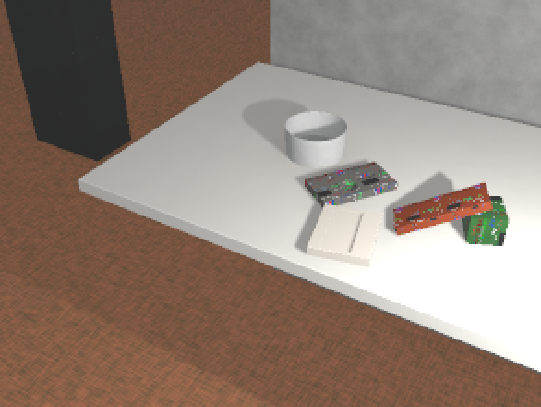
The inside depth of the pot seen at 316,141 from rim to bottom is 5.6 centimetres.
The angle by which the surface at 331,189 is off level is 2°.
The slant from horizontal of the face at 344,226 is 0°.
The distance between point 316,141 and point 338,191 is 11.8 centimetres.
